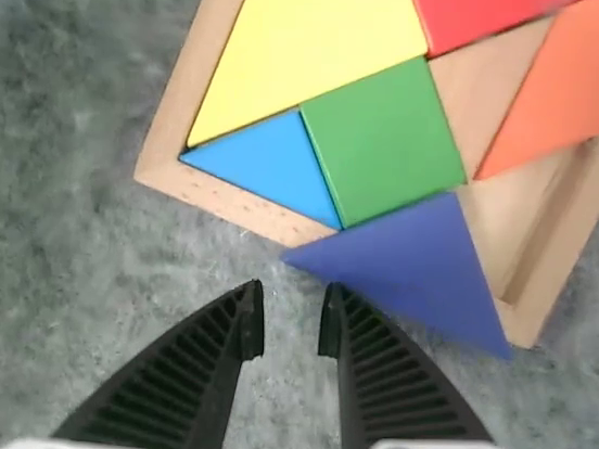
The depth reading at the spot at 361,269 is 143 mm.
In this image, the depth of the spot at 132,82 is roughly 145 mm.
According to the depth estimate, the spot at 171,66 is 145 mm from the camera.
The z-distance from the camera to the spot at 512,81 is 142 mm.
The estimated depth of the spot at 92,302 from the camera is 150 mm.
